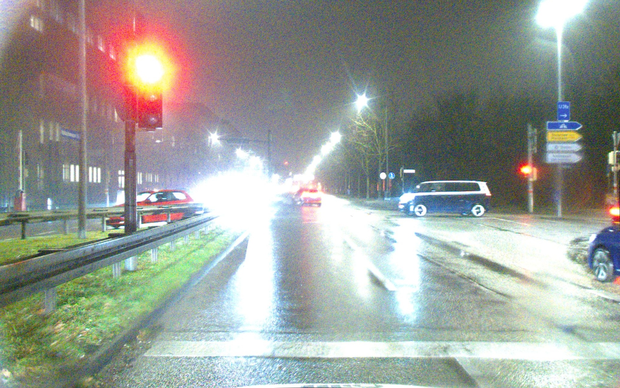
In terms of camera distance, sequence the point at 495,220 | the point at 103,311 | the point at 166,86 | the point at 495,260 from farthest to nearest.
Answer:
the point at 495,220
the point at 495,260
the point at 166,86
the point at 103,311

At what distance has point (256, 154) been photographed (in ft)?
138

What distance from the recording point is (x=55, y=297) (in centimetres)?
538

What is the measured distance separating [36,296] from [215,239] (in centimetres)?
918

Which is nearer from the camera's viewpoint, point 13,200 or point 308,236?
point 308,236

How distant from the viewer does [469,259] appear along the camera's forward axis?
11776mm

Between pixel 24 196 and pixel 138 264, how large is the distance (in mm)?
33400

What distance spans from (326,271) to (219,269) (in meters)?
2.11

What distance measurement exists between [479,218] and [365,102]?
34.4 meters

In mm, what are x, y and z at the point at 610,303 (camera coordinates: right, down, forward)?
(4104, 1493, 7236)

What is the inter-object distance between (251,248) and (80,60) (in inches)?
243

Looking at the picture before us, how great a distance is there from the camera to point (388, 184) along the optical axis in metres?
52.9

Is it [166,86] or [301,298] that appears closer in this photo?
[301,298]

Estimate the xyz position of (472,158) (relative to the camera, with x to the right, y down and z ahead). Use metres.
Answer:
(19.31, -3.79, 63.94)

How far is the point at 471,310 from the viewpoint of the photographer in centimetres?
688

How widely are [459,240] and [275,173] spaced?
2755cm

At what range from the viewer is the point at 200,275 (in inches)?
345

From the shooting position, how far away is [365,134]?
5569 centimetres

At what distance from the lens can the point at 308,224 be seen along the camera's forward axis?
2185cm

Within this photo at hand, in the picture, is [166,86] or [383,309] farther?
[166,86]

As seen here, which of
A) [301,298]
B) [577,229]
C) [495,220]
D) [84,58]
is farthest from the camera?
[495,220]

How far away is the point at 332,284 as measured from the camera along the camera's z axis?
28.9 feet

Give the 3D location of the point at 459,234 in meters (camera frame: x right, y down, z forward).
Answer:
(4.99, 1.43, 17.97)
